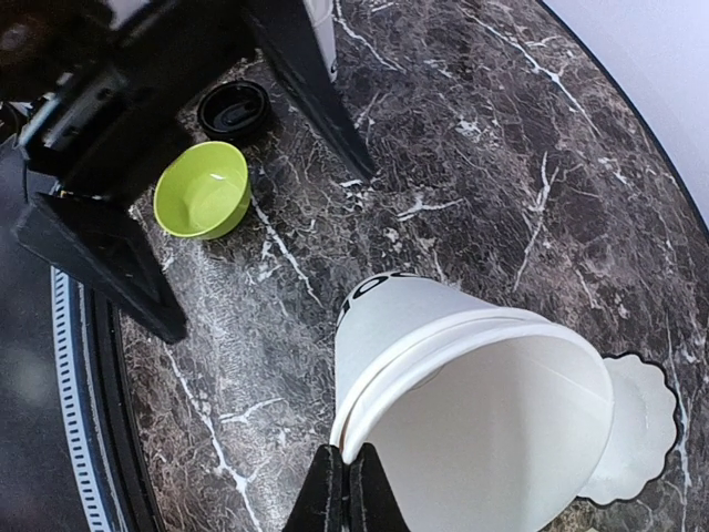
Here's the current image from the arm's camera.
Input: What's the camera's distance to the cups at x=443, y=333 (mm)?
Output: about 91 mm
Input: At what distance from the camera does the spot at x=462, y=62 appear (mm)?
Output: about 429 mm
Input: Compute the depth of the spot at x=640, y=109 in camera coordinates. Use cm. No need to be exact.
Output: about 37 cm
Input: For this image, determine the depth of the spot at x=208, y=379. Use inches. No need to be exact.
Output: about 14 in
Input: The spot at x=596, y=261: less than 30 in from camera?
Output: yes
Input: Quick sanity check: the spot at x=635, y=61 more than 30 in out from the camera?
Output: no
